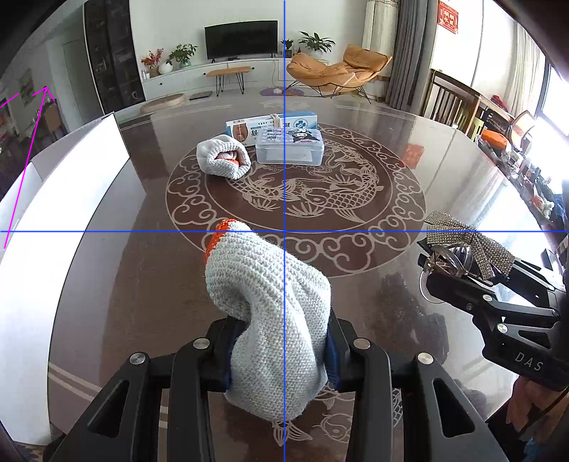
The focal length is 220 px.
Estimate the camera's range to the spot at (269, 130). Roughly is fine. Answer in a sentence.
I'd say 286 millimeters.

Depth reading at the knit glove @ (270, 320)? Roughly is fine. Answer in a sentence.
It's about 77 millimeters away.

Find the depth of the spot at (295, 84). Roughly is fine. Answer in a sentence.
The camera is 1625 millimeters from the spot at (295, 84).

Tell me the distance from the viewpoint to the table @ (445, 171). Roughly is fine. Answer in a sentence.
I'd estimate 317 millimeters.

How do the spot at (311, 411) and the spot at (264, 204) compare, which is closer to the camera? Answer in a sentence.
The spot at (311, 411) is closest.

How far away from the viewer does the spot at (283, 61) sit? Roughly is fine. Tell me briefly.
Depth: 1882 millimeters.

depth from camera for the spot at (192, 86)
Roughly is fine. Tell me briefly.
Maybe 2037 millimeters.

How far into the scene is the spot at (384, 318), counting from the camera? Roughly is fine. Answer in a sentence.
The camera is 168 millimeters from the spot at (384, 318).

